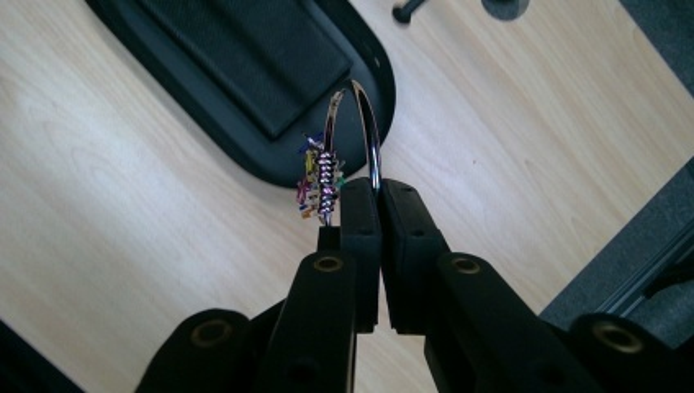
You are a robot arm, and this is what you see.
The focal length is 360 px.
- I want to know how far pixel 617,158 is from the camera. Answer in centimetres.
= 34.7
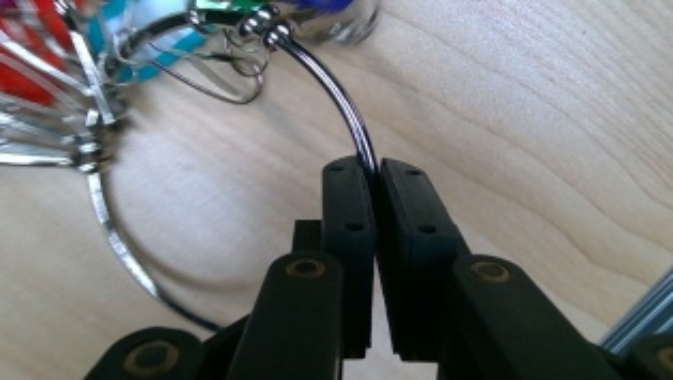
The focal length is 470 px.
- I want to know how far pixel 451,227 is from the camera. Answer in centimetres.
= 8.2
